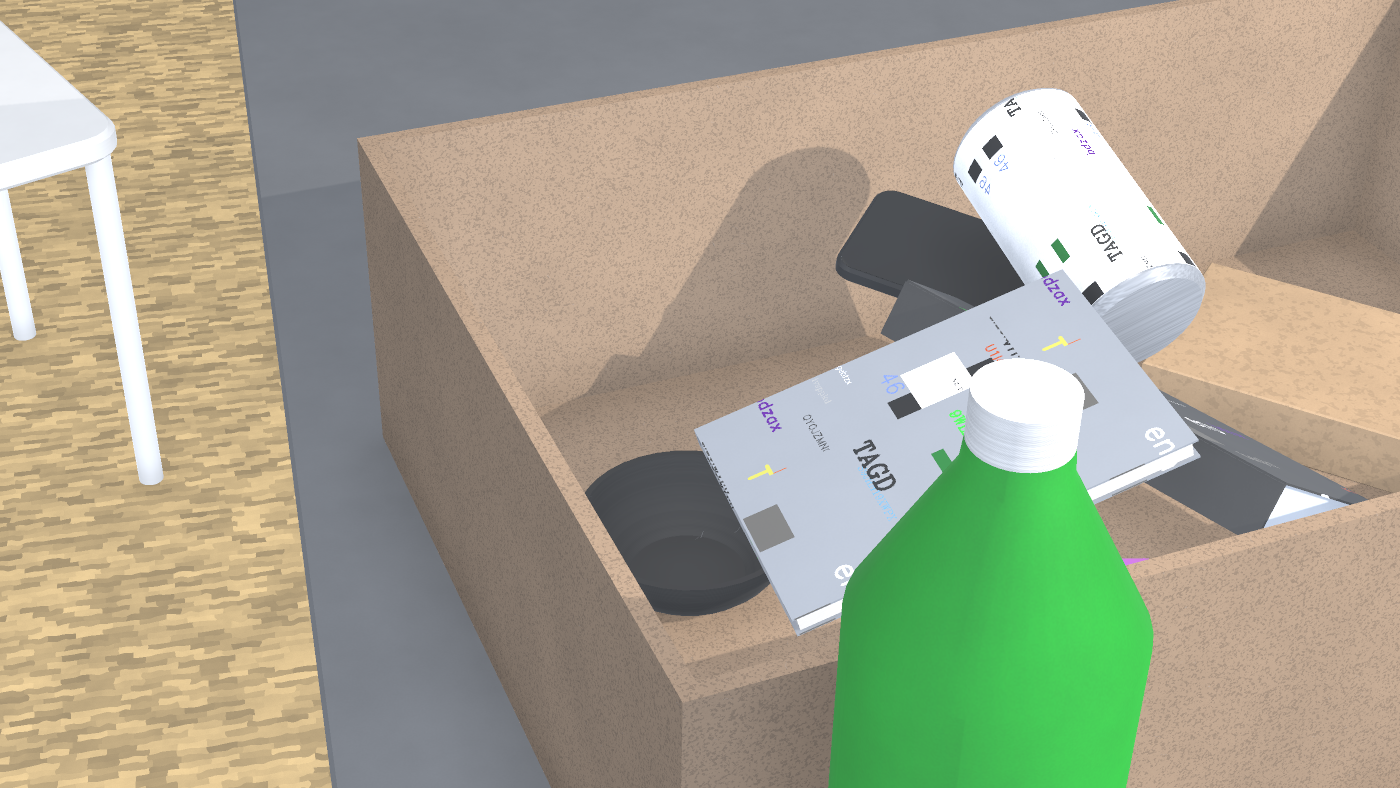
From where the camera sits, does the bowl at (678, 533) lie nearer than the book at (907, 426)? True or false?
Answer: false
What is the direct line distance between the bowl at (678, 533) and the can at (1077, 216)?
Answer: It's about 23.8 cm.
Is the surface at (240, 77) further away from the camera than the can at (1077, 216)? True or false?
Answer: true
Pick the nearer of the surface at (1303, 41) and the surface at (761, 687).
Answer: The surface at (761, 687).
